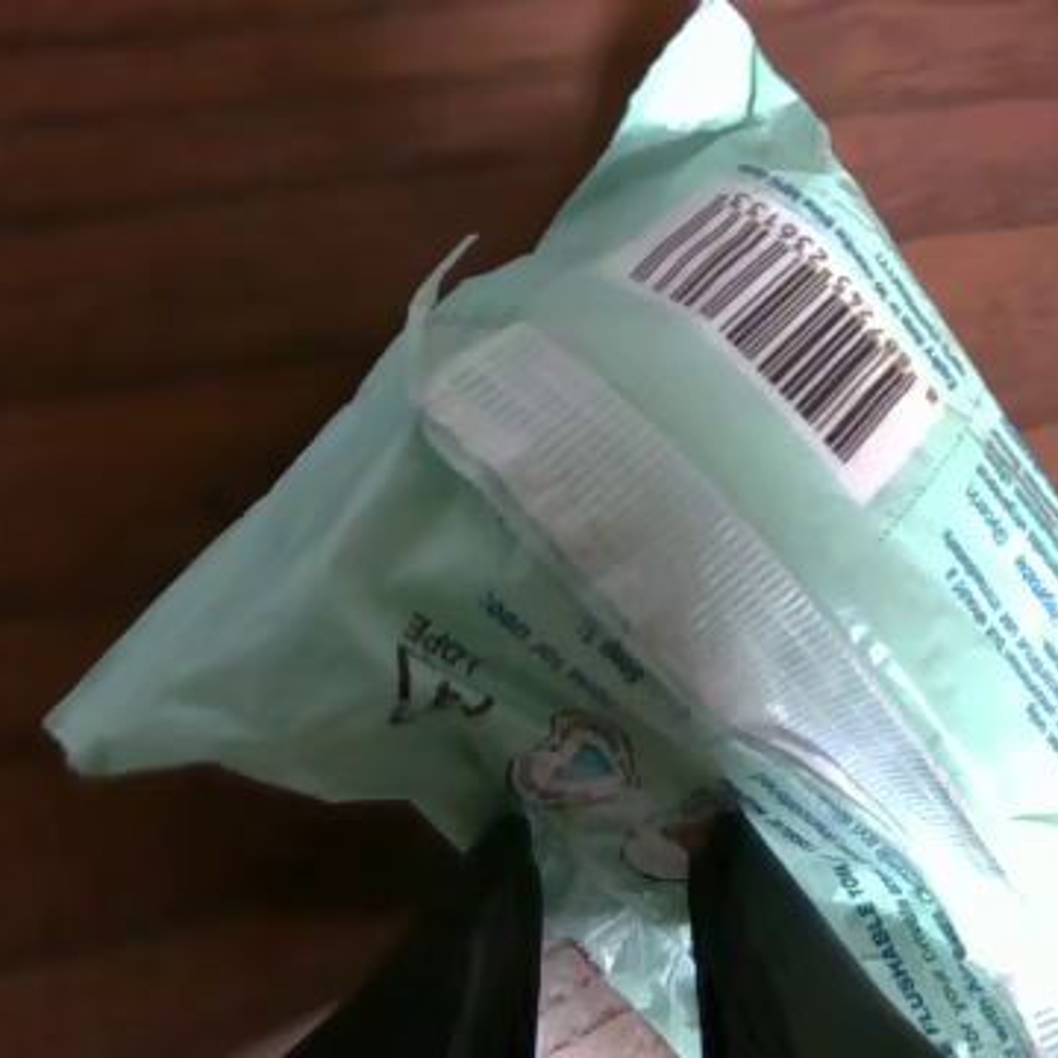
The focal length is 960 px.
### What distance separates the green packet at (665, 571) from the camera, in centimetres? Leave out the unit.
7.1

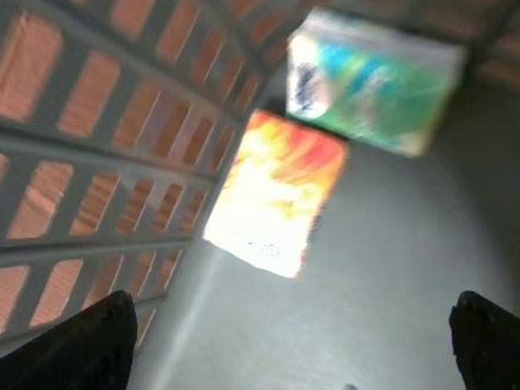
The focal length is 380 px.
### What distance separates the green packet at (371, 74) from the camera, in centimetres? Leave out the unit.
16.6

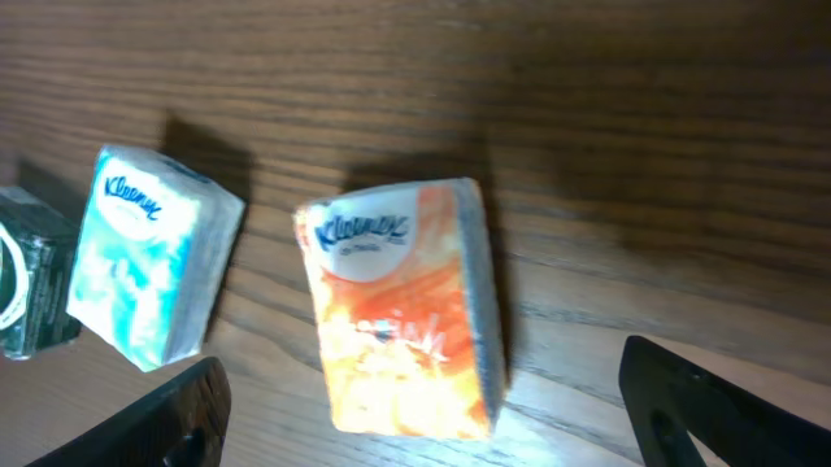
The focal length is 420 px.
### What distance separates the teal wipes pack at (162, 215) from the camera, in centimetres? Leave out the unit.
14.6

